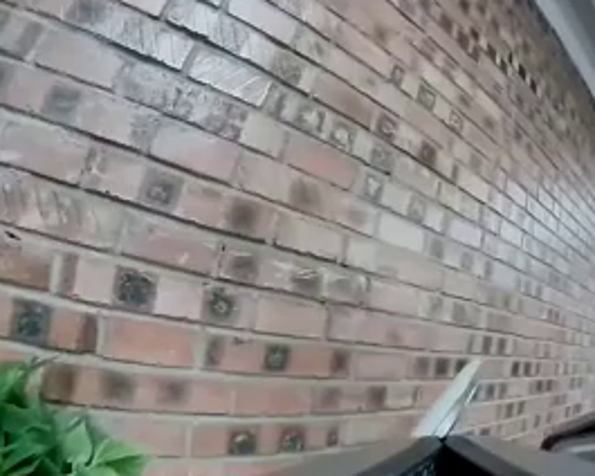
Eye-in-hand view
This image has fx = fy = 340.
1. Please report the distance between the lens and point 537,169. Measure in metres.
approximately 0.831 metres
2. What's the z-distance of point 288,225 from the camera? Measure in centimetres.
approximately 51.0 centimetres
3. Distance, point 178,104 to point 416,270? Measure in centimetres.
approximately 47.1 centimetres
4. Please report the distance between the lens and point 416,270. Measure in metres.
approximately 0.606 metres
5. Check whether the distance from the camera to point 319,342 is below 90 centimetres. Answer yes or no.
yes
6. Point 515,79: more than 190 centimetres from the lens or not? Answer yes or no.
no
